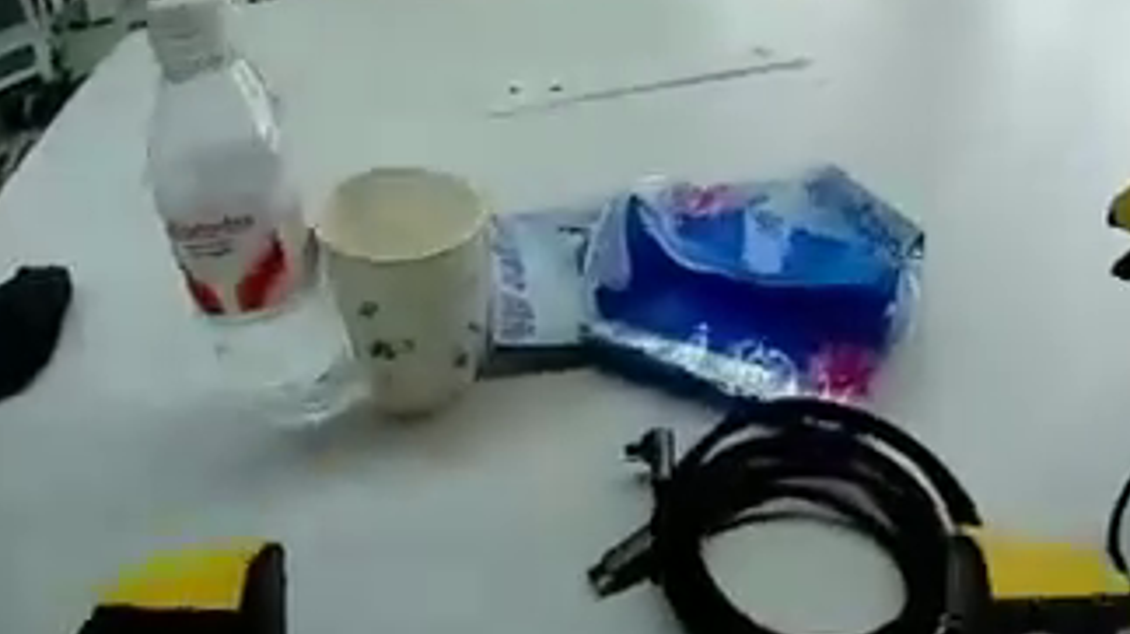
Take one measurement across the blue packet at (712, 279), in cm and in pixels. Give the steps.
Real span ~ 13.8 cm
Edge pixels: (585, 276), (914, 285)
Span in the image = sqrt((914 - 585)**2 + (285 - 276)**2) = 329 px
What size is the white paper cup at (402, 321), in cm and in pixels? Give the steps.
Real span ~ 9.8 cm
Edge pixels: (402, 169), (402, 411)
Span in the image = 411 - 169 = 242 px
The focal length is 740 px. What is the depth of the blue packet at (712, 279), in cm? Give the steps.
Distance = focal length * real span / span in the image = 740 * 13.8 / 329 = 31.0 cm
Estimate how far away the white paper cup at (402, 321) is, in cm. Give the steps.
Distance = focal length * real span / span in the image = 740 * 9.8 / 242 = 30.0 cm
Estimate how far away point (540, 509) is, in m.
0.248
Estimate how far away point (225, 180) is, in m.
0.220
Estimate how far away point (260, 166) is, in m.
0.227
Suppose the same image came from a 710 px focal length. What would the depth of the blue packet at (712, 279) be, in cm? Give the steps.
Distance = focal length * real span / span in the image = 710 * 13.8 / 329 = 29.8 cm
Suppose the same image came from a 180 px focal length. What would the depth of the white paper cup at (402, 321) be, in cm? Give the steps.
Distance = focal length * real span / span in the image = 180 * 9.8 / 242 = 7.3 cm
